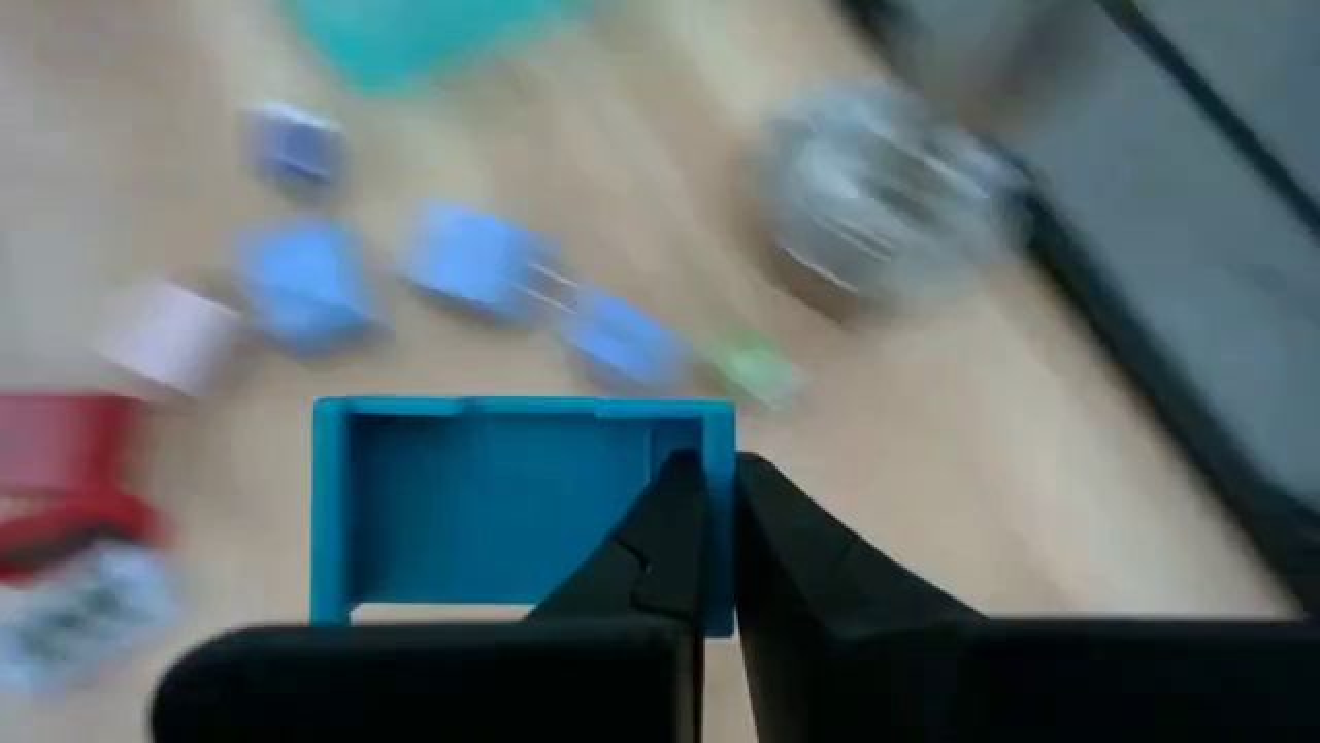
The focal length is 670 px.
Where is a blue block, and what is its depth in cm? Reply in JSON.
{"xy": [300, 259], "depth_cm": 31.9}
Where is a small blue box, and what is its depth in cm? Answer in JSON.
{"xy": [630, 349], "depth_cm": 29.2}
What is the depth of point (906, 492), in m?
0.332
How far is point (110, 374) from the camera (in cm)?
32.5
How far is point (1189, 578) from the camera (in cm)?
32.7
